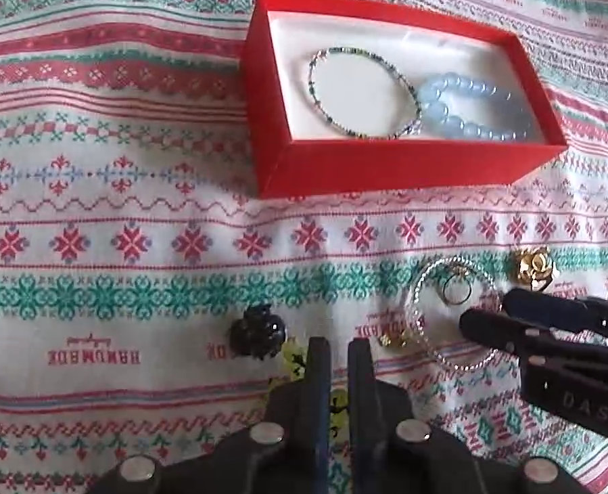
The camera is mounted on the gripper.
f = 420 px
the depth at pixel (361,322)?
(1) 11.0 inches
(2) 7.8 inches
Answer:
2
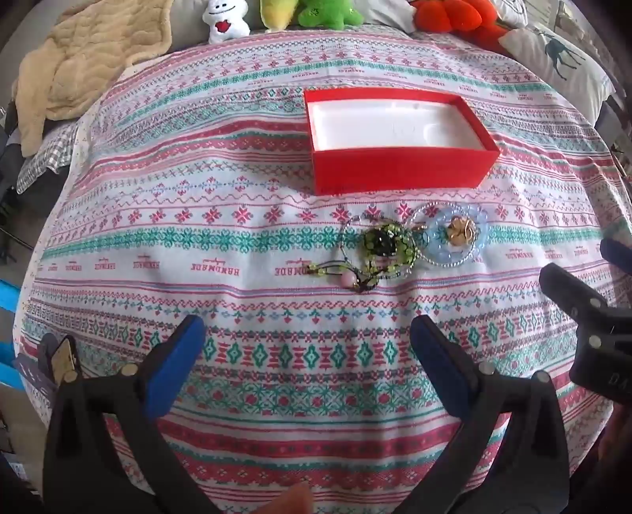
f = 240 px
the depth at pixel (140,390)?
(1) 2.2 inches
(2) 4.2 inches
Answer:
1
